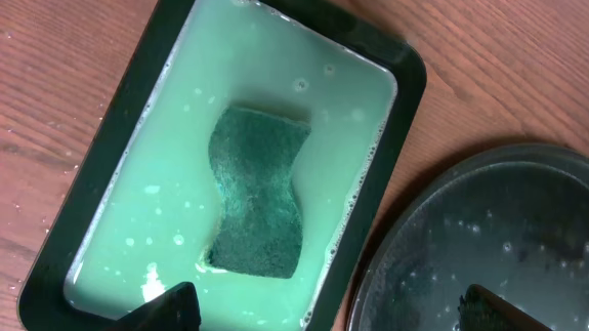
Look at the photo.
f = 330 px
the black tray at (62, 326) relative offset (hand frame): 16.8 cm left, 10.0 cm down and 7.6 cm forward
lateral gap to the dark green sponge at (258, 138): 4.9 cm left
the dark green sponge at (258, 138) z distance from camera: 22.9 cm
